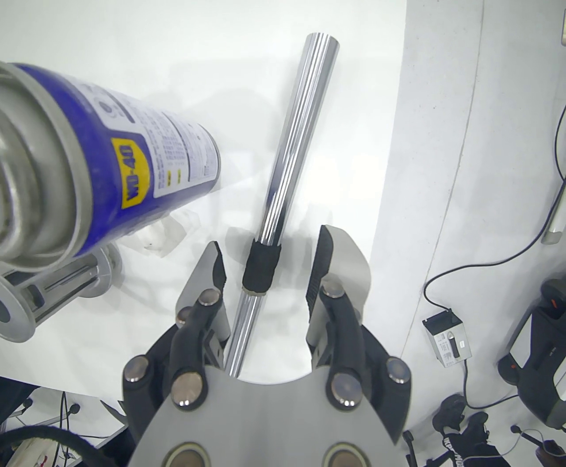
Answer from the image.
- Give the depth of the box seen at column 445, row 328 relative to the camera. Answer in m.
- 0.758 metres
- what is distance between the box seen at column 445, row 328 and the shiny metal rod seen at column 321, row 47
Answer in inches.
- 39.2 inches
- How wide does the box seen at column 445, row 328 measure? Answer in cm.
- 13.3 centimetres
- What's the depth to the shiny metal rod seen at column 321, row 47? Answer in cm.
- 8.8 centimetres
